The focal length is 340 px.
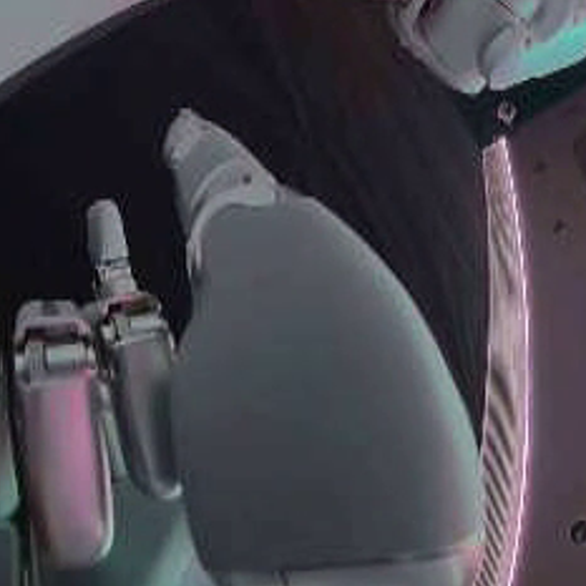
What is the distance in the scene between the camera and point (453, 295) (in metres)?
1.245

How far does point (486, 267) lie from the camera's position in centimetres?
160.3

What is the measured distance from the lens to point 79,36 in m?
0.199

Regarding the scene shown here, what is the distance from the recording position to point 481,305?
1.440 m

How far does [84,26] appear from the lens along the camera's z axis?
0.635 feet

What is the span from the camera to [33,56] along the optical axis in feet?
0.537

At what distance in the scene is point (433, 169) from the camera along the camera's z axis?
55.33 inches

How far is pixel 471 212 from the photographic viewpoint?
162.9cm
